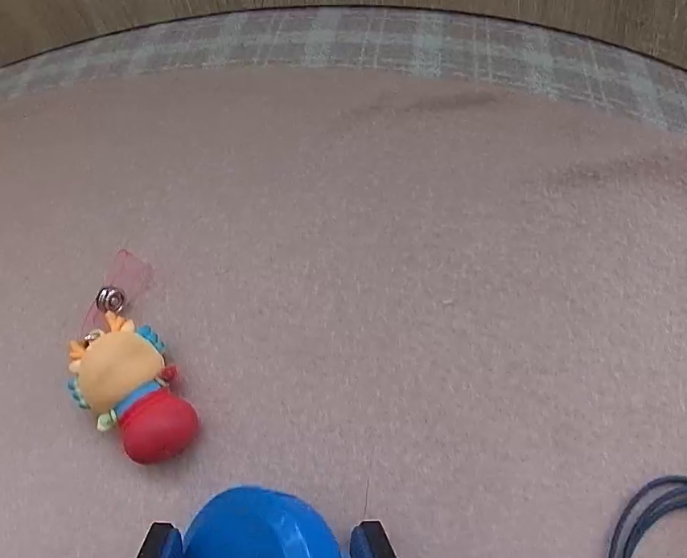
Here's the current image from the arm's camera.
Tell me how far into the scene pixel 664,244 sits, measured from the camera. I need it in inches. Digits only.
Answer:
5.6
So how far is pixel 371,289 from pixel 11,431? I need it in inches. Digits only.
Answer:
5.3
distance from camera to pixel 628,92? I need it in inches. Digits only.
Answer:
7.0
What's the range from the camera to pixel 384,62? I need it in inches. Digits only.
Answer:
7.8
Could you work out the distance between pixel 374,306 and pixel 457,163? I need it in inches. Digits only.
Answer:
2.4
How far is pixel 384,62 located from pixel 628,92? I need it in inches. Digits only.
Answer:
4.1
